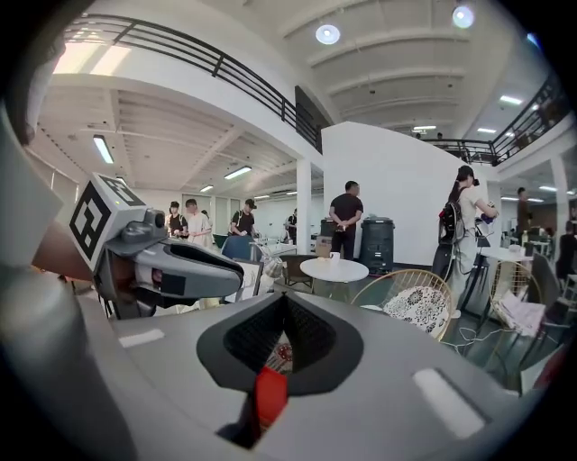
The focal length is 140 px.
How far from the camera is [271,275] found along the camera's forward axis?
16.53 inches

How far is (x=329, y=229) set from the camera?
2.594m

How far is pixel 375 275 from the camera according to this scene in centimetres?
208.3

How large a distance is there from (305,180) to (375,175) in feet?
5.256

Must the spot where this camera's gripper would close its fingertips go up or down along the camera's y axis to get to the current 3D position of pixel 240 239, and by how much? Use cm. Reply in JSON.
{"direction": "down", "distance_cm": 7.1}

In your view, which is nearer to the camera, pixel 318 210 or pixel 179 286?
pixel 179 286

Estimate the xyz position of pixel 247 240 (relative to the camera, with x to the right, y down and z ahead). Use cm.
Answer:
(-42.3, 14.5, 140.3)

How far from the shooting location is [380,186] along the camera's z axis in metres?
2.571

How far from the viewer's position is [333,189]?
10.478 ft

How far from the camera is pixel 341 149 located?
9.956 feet

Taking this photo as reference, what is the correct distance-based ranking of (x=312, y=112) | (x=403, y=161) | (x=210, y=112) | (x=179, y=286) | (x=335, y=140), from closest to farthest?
(x=179, y=286), (x=210, y=112), (x=403, y=161), (x=335, y=140), (x=312, y=112)

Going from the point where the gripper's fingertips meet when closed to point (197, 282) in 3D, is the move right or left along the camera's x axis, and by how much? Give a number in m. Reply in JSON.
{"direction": "left", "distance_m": 0.070}

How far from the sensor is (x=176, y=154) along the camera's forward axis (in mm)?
2456

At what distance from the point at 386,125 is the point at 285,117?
19.265 feet

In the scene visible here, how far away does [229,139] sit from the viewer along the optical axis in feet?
6.538

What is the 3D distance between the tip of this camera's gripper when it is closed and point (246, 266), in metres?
0.492

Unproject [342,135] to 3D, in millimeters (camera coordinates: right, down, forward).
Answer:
(1405, -2366, 2989)

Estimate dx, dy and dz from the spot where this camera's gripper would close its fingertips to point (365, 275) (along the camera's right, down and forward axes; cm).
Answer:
(49.1, 25.1, 64.7)

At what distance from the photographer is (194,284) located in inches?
3.86

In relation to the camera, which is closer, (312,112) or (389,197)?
(389,197)

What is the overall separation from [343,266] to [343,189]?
8.520 feet

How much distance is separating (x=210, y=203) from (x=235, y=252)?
19.407ft

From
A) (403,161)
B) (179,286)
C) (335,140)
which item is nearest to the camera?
(179,286)

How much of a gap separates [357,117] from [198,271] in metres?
7.818

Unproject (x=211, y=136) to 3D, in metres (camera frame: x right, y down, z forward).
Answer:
(-1.438, -1.719, 2.100)

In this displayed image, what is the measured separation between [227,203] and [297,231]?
5.193 meters

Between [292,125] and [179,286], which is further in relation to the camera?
[292,125]
